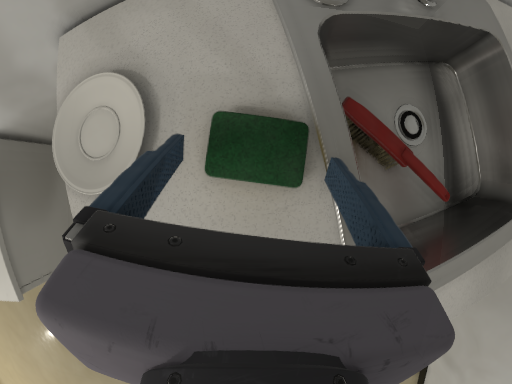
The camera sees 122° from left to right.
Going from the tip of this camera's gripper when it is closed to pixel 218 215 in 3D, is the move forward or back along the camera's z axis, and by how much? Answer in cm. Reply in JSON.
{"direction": "forward", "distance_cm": 5.3}

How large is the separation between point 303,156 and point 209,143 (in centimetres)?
9.0

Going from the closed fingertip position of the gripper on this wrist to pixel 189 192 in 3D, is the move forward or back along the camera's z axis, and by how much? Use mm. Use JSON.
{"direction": "forward", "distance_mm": 51}

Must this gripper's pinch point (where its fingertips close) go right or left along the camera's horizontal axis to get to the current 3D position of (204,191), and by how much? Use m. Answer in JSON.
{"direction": "left", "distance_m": 0.057}

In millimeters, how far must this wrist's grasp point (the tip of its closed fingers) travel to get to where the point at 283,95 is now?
93

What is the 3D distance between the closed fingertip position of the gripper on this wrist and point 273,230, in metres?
0.09

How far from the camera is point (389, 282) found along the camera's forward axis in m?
0.07

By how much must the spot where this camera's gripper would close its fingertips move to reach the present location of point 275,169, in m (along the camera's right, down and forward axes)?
(0.017, 0.009, 0.018)

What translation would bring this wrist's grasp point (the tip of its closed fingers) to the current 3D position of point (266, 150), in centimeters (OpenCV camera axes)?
(0.9, -0.9, 1.7)

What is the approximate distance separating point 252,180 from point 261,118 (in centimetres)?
6.0

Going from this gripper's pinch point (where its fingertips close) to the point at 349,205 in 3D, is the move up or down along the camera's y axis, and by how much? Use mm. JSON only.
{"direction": "down", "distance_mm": 39}

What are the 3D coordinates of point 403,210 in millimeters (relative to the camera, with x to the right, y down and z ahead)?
(305, 38, 432)

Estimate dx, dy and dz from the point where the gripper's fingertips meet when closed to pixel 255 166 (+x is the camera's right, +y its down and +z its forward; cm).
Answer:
(-0.1, 0.6, 1.8)

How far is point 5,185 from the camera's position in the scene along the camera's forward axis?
1.364 ft

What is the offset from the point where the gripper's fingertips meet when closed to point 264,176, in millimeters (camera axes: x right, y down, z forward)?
(7, 16, 18)

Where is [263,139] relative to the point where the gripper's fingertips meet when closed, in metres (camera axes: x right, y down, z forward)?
(0.006, -0.019, 0.016)

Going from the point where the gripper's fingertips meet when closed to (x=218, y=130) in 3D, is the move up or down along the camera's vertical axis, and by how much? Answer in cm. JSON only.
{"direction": "up", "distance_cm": 2.8}

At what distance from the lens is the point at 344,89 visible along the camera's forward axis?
0.41 m

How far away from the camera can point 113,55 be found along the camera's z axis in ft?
0.80

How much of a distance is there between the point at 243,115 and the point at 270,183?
70 millimetres
